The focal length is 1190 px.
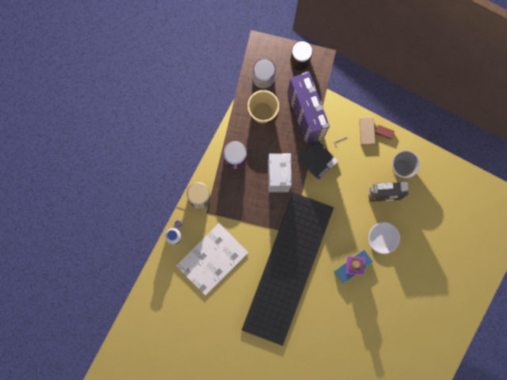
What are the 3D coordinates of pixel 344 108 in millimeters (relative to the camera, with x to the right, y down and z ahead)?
(273, -243, 3552)

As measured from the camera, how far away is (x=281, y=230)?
3.493 metres

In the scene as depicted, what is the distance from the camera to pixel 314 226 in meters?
3.492

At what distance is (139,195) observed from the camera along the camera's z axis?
441.5 cm

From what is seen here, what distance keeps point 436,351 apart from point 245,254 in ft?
2.060

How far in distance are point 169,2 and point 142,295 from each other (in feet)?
4.708

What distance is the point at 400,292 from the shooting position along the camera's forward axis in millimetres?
3495

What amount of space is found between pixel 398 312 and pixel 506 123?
3.484ft

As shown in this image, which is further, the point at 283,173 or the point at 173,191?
the point at 173,191

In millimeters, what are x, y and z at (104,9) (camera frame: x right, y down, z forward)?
(-561, -684, 4489)

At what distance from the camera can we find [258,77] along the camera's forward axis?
343.3 centimetres

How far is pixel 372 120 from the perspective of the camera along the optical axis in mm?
3517

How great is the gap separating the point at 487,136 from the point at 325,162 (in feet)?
3.830

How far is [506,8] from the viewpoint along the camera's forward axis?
4509mm

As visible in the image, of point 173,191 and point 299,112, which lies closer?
point 299,112

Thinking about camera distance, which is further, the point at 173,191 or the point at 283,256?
the point at 173,191

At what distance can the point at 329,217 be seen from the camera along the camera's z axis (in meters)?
3.499
